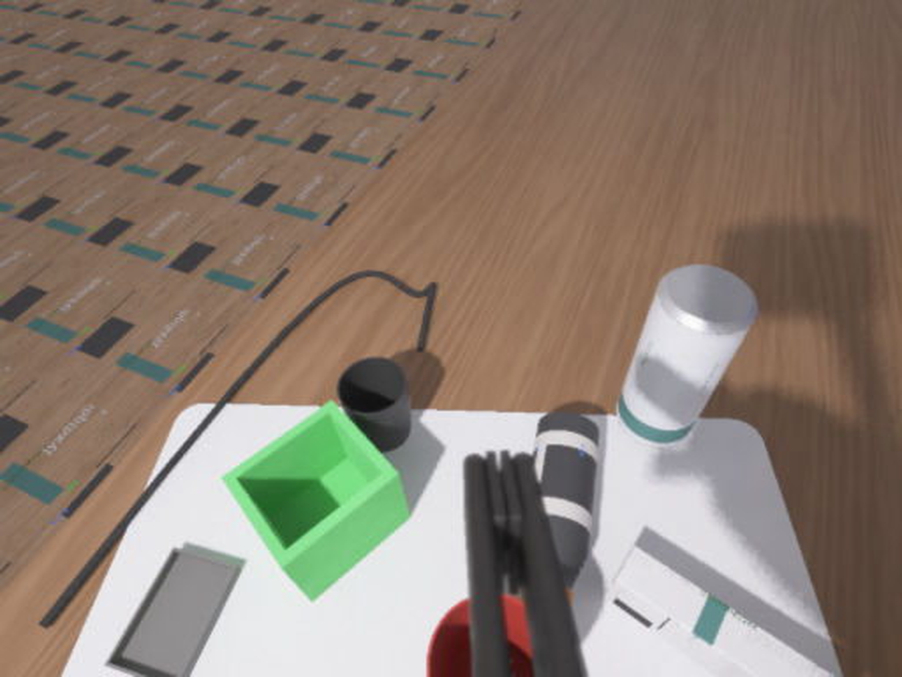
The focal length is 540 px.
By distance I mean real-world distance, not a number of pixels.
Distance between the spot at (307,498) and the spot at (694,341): 265 mm
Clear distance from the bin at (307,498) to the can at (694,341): 164 mm
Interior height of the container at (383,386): 55 mm
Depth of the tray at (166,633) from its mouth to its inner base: 8 mm
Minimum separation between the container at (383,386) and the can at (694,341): 150 mm
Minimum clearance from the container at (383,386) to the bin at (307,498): 5 mm
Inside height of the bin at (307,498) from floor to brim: 61 mm
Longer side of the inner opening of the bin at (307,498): 65 mm
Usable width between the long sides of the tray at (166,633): 43 mm
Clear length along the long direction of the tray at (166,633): 65 mm
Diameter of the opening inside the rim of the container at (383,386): 45 mm
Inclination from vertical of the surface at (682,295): 90 deg
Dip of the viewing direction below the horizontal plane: 50 deg
